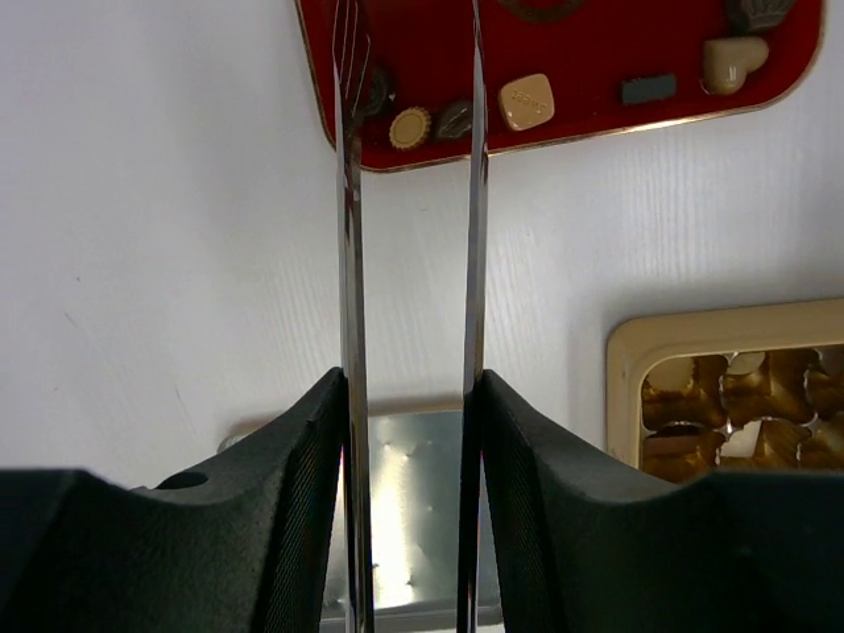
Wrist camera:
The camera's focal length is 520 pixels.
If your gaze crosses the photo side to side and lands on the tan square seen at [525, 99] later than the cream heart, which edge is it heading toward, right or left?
left
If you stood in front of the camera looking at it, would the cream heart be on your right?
no
